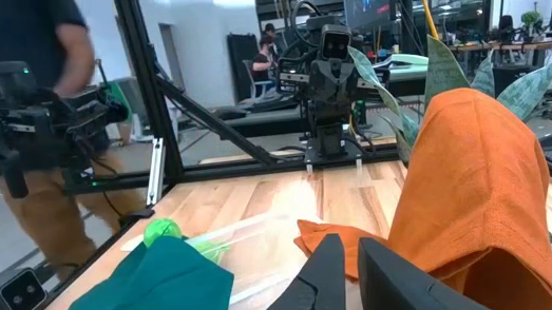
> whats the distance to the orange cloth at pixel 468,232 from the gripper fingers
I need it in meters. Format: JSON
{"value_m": 0.086}
